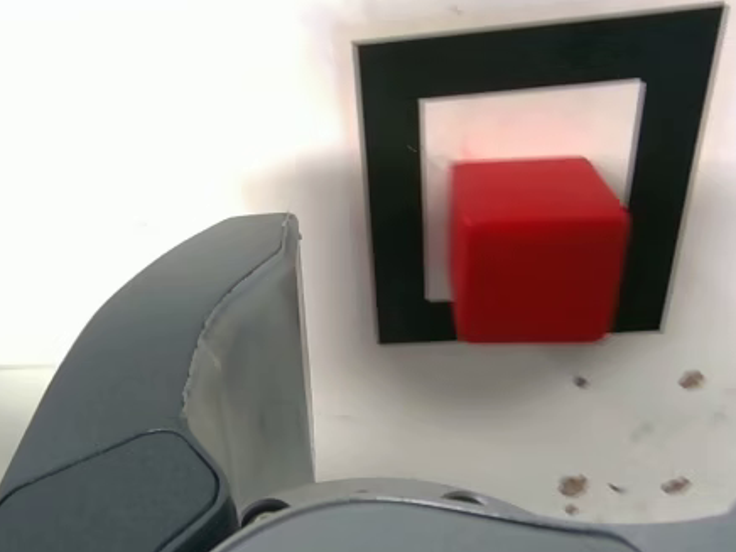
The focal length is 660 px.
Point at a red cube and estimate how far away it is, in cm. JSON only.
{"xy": [537, 225], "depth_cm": 16.8}
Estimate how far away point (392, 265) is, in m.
0.22
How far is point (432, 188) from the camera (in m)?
0.21
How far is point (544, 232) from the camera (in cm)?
16.8
